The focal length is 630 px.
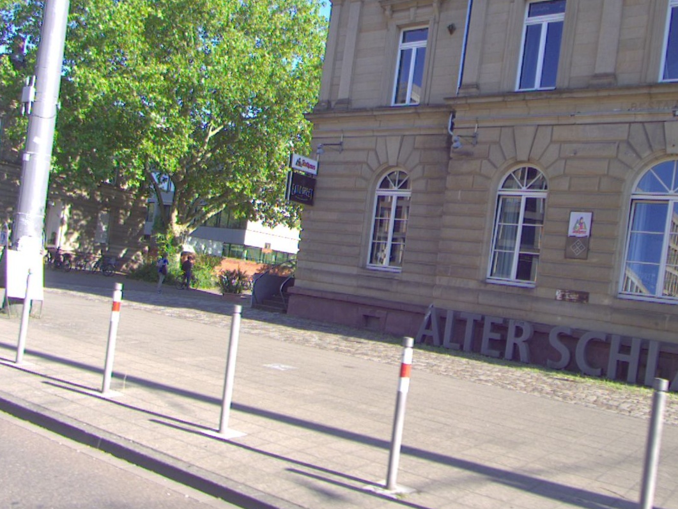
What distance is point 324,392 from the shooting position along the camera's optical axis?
8.06m

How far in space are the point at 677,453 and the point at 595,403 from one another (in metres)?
2.79

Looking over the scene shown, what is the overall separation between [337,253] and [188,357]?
29.1 feet

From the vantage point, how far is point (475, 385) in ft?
32.0

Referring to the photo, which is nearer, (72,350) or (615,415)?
(615,415)

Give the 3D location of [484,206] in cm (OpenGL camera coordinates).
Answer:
(346, 111, -1480)

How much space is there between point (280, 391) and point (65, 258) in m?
31.1

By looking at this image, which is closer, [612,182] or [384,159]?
[612,182]

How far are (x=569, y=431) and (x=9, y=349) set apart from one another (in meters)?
7.40

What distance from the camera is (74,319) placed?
43.3ft

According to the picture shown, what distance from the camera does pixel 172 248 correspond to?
41.0 m

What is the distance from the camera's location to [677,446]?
22.0 feet

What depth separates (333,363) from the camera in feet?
35.1

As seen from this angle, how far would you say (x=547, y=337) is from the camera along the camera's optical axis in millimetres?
13400

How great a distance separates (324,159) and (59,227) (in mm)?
28717

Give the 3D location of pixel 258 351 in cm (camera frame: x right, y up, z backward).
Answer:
(-137, -163, -1114)

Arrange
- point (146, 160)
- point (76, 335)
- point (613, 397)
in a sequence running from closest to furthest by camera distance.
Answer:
point (613, 397)
point (76, 335)
point (146, 160)

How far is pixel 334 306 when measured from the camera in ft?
59.4

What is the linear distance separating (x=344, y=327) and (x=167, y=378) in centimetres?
984

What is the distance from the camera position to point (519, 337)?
45.1ft

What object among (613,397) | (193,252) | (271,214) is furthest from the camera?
(193,252)

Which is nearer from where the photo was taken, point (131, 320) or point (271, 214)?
point (131, 320)

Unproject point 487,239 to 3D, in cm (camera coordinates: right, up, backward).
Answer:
(355, 35, -1477)
